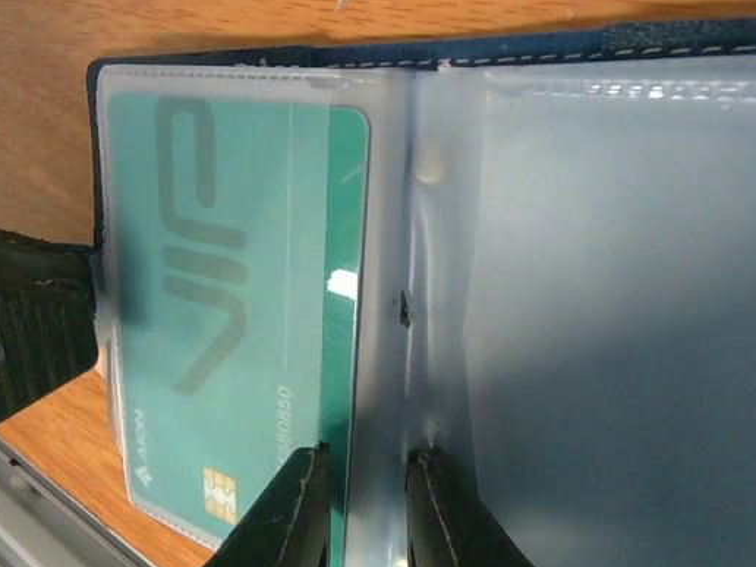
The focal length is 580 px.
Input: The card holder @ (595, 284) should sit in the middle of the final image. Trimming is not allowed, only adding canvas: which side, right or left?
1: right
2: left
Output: 1
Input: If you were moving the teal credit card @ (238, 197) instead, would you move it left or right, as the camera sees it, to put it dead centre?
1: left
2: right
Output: 2
